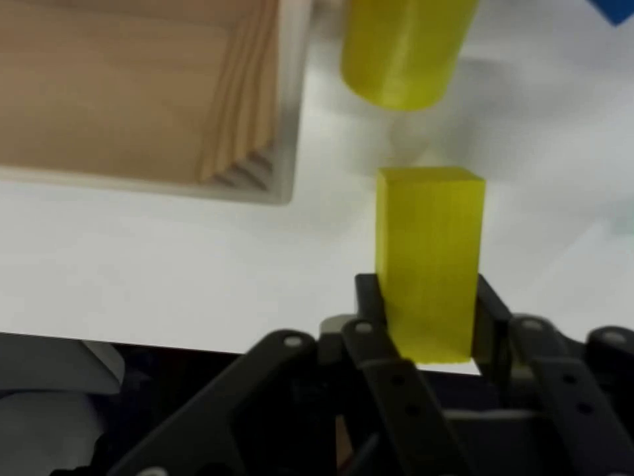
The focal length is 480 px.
Prompt: Please report the distance between the lens and the table located at (139, 264). Reply in plain English.
Response: Depth: 232 mm.

Prompt: Please report the distance between the lens and the yellow block located at (429, 238). Reply in plain English.
Response: Depth: 137 mm.

Prompt: Please report the distance between the lens and point (352, 166). Reply in plain English.
Response: Depth: 177 mm.

Prompt: Please report the distance between the lens and point (126, 75). Reply in plain English.
Response: Depth: 113 mm.

Prompt: Please report the distance between the lens and point (566, 167). Reply in plain English.
Response: Depth: 175 mm.

